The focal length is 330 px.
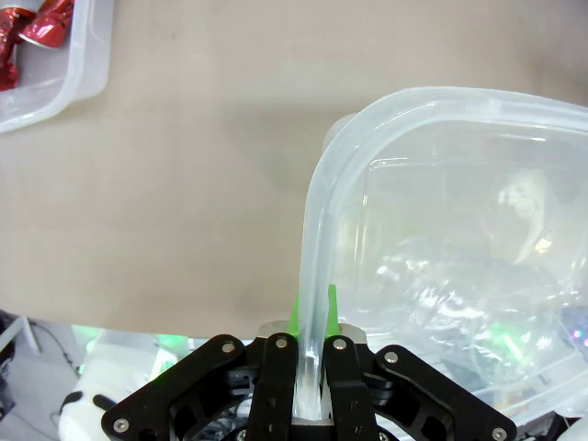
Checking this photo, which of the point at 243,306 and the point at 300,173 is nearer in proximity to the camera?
the point at 300,173

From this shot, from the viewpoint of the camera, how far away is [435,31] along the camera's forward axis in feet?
0.941

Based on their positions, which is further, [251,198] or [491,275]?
[491,275]

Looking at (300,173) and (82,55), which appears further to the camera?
(300,173)

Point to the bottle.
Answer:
[441, 294]

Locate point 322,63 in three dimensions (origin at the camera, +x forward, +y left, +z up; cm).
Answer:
(29.4, -2.7, 15.5)

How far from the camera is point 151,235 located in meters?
0.337

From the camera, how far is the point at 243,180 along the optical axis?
12.85 inches

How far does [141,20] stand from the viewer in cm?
26.4

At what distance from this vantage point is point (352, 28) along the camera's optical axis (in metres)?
0.284

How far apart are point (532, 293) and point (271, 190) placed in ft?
1.328

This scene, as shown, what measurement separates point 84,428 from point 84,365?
0.510ft

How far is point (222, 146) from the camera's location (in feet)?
1.029

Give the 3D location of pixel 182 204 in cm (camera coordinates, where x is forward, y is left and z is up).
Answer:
(32.9, 11.4, 2.1)

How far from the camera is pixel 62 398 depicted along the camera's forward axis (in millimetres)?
1548

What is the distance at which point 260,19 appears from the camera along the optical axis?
10.84 inches

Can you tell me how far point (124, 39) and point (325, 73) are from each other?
8.16 inches

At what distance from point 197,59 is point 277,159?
0.128 metres
